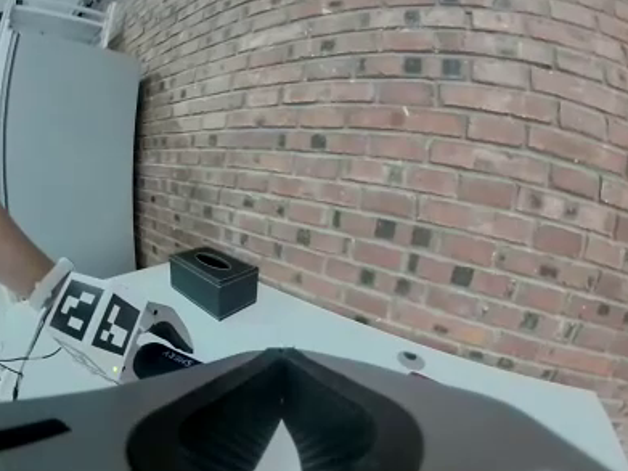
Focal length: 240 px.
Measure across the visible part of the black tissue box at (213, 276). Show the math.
Physical size: about 14.6 cm
Edge pixels: (199, 308), (224, 252)
Size in pixels = sqrt((224 - 199)^2 + (308 - 252)^2) = 61 px
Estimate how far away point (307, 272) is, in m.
0.625
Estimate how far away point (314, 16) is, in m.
0.492
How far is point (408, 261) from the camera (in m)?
0.487
